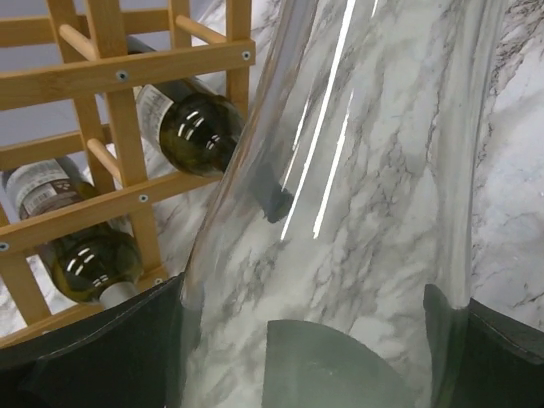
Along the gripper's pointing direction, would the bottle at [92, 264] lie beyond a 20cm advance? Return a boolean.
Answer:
false
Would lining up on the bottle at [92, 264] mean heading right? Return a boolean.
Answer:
false
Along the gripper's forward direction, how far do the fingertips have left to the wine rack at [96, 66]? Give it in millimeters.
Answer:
approximately 173mm
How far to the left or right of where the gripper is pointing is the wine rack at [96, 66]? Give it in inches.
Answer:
5.7in to the left
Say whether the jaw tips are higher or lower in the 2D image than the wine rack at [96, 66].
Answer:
lower
